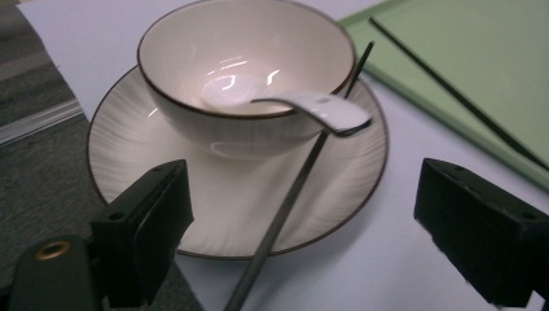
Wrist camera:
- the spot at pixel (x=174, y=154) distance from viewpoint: 18.7 cm.
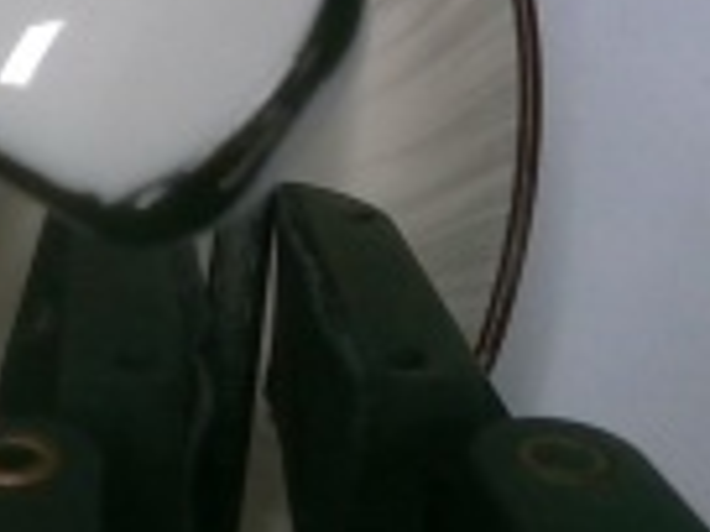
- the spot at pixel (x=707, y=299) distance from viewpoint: 14.1 cm.
